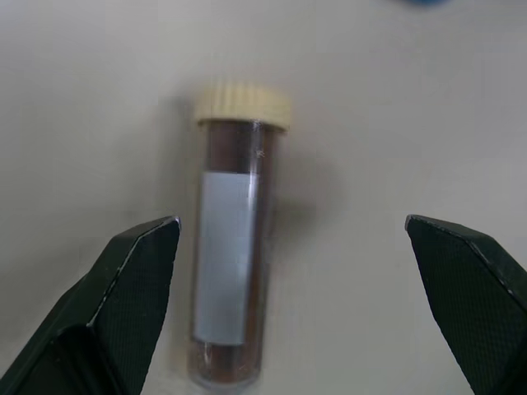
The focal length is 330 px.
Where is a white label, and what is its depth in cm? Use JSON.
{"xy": [227, 217], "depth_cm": 11.5}
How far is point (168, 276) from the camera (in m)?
0.093
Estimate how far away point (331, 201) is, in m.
0.134
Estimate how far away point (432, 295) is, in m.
0.088
